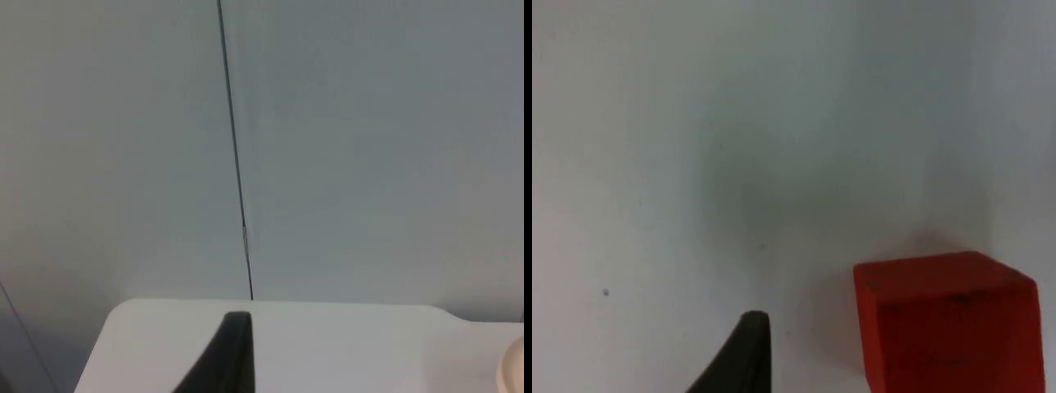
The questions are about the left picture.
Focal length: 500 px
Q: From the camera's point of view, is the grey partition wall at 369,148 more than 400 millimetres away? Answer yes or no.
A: Yes.
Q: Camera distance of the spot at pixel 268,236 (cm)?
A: 68.7 centimetres.
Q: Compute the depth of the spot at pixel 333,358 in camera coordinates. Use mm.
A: 680 millimetres.
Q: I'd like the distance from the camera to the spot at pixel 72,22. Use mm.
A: 521 millimetres.
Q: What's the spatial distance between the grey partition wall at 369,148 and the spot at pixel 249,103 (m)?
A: 0.151 metres.
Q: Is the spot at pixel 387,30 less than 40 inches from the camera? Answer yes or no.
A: Yes.
